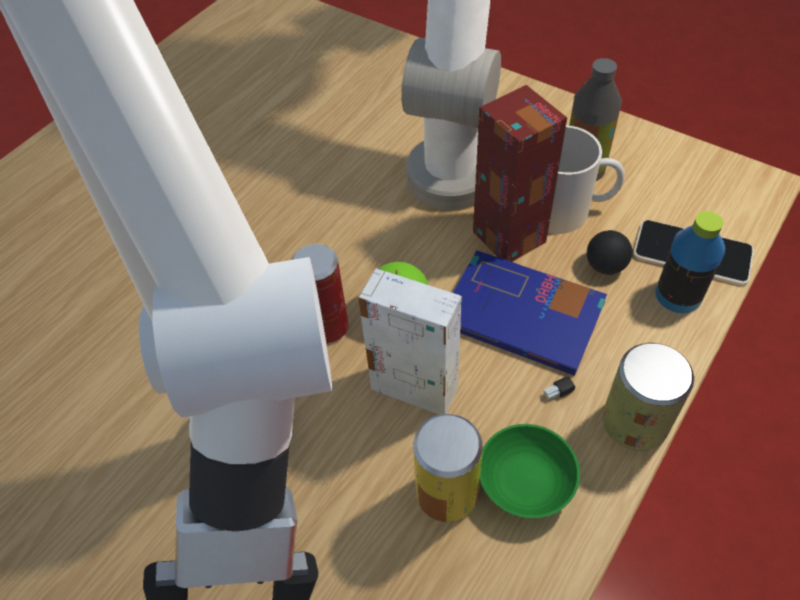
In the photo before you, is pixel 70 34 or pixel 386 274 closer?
pixel 70 34

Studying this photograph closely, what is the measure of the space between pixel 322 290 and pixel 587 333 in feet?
1.056

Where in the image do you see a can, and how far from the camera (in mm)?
(447, 466), 710 mm

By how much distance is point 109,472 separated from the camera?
85.4 centimetres

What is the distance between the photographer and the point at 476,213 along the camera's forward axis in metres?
1.005

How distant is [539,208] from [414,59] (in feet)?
0.781

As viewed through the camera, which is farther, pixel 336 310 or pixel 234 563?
pixel 336 310

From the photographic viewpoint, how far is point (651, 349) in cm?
79.0

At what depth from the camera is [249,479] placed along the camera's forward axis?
1.534 feet

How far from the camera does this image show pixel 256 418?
1.480ft

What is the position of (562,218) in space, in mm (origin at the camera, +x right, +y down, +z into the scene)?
(214, -107, 1009)

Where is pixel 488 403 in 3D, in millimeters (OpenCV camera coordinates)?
(102, 119, 885)

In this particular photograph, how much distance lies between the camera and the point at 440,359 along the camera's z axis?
0.782 m

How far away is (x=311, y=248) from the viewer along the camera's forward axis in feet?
2.821

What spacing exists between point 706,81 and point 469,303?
6.694 feet

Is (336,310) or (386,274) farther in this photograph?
(336,310)

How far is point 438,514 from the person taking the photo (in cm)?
78.6

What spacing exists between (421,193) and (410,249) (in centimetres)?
8.7

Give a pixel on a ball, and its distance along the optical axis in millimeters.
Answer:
(609, 252), 947 millimeters
